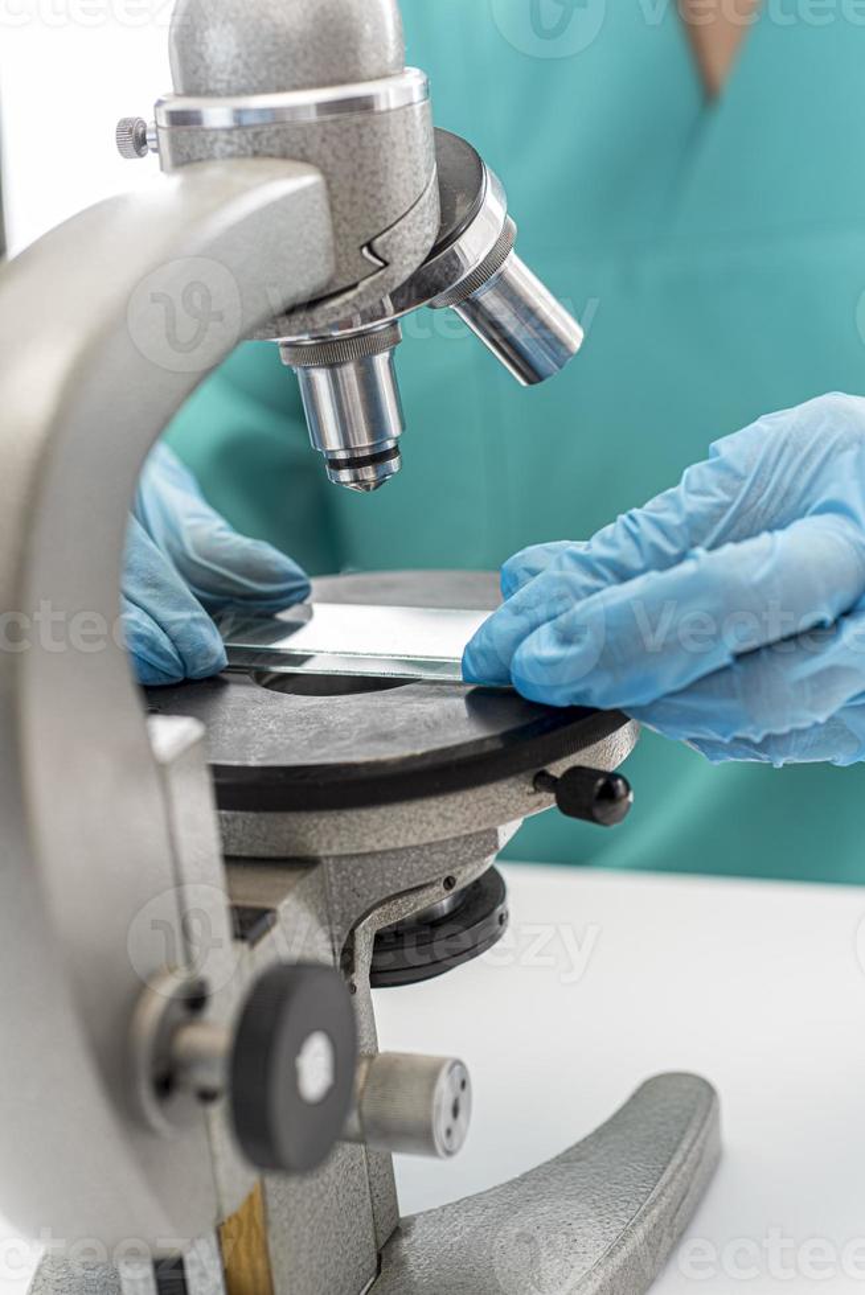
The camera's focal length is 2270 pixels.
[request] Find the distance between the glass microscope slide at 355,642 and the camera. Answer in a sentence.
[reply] The glass microscope slide at 355,642 is at a depth of 58.6 cm.
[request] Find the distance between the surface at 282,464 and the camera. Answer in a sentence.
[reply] The surface at 282,464 is at a depth of 81.4 cm.
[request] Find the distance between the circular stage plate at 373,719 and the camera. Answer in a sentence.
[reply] The circular stage plate at 373,719 is at a depth of 52.0 cm.
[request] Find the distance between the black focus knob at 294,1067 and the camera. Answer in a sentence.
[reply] The black focus knob at 294,1067 is at a depth of 39.7 cm.
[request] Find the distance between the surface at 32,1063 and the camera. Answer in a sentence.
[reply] The surface at 32,1063 is at a depth of 40.3 cm.
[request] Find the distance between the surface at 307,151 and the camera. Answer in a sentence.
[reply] The surface at 307,151 is at a depth of 46.2 cm.
